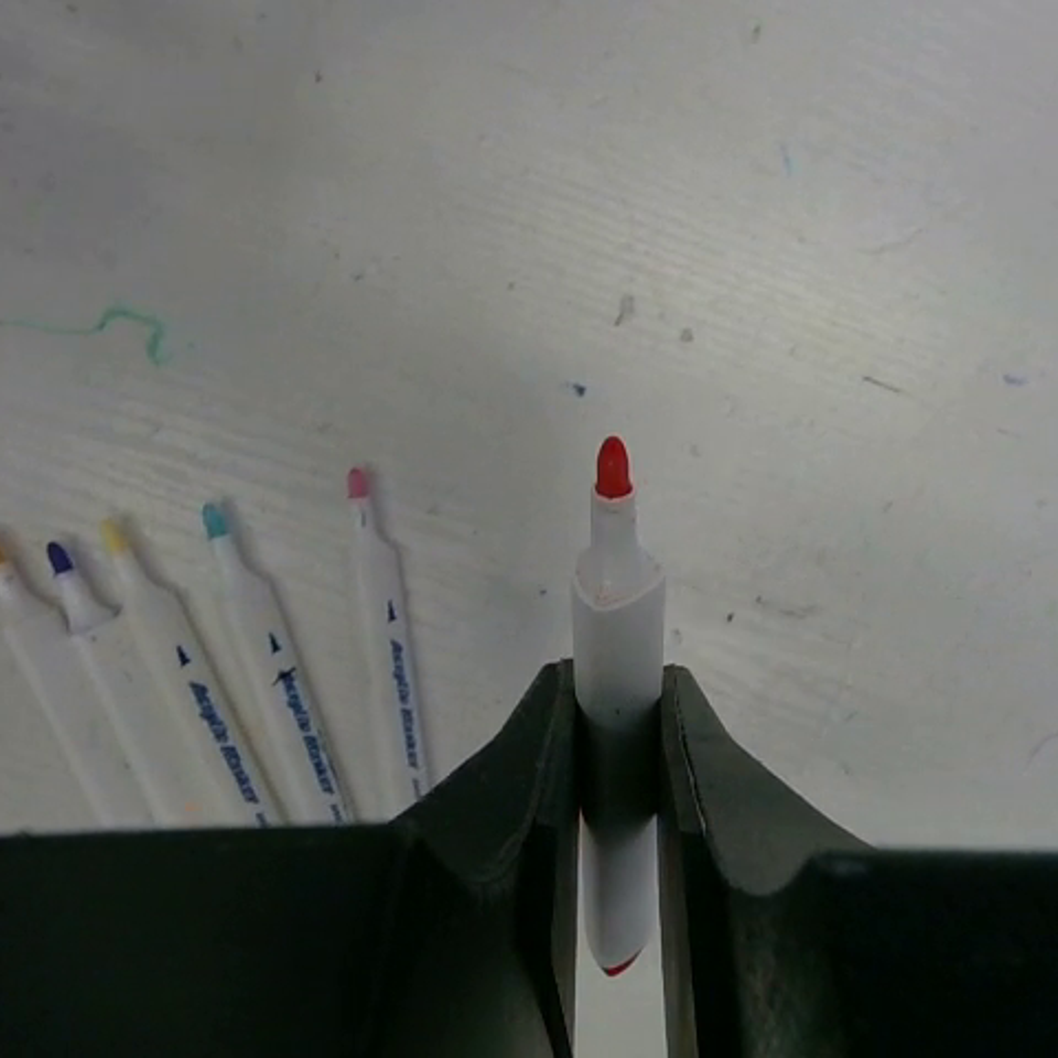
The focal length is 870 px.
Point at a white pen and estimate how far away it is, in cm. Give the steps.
Position in the image: (170, 644)
Opposite edges: (161, 686), (210, 661)
Apparent size = sqrt((210 - 161)^2 + (686 - 661)^2) = 55 px
Real size: about 1.3 cm
Depth = focal length * real size / apparent size = 870 * 1.3 / 55 = 20.6 cm
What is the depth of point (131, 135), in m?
0.179
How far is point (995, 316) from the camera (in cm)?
20.4
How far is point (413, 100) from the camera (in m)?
0.183
